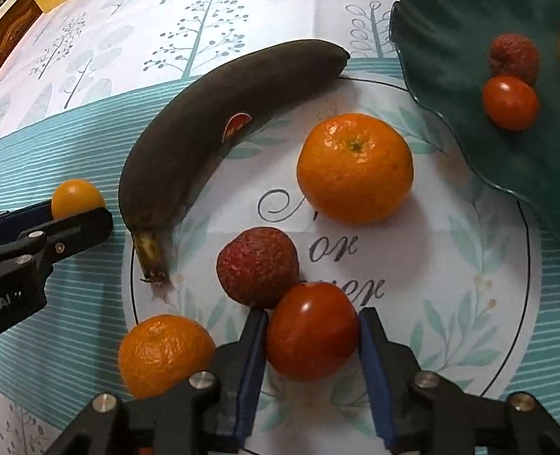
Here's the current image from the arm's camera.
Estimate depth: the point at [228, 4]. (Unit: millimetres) 232
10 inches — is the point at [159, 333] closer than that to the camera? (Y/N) Y.
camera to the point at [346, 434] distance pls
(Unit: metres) 0.111
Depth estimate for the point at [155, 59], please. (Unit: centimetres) 22.0
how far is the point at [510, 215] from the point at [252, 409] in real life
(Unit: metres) 0.134
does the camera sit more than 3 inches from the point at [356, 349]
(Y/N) Y.
